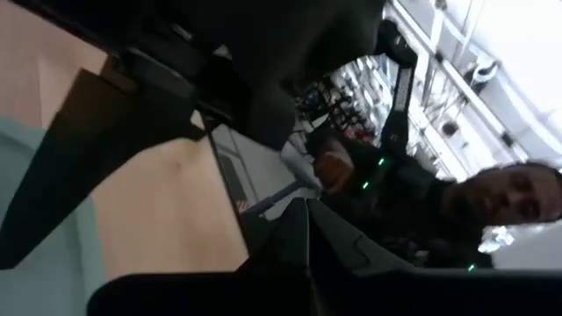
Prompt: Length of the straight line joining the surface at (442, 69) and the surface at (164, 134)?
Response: About 4403 millimetres, straight-line.

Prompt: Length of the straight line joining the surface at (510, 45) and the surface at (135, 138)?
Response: About 3910 millimetres, straight-line.

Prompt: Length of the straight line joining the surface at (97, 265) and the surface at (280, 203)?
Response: About 711 millimetres, straight-line.

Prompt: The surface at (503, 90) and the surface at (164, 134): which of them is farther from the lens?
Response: Looks like the surface at (503, 90).

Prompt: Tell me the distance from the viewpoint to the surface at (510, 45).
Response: Roughly 2927 millimetres from the viewpoint.

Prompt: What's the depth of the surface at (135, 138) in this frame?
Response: 99 millimetres, roughly.

